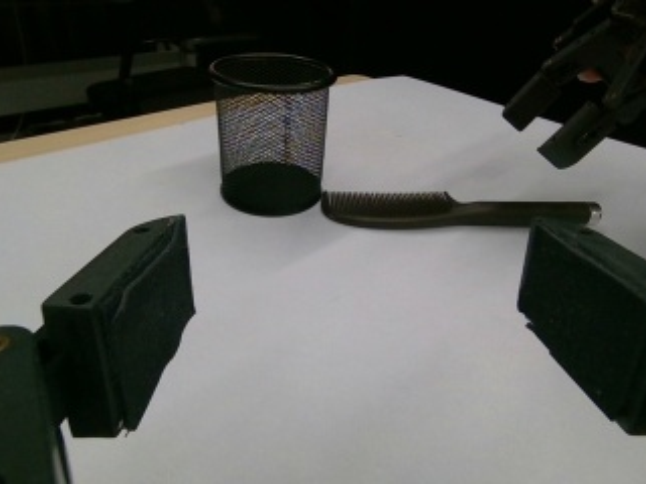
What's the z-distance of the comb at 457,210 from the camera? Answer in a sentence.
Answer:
The depth is 34.3 cm.
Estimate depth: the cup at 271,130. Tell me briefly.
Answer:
About 29.5 cm from the camera.
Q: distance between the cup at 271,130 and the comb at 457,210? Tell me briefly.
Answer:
~15.6 cm
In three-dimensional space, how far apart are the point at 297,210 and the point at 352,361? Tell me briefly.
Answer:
Looks like 14.7 cm.
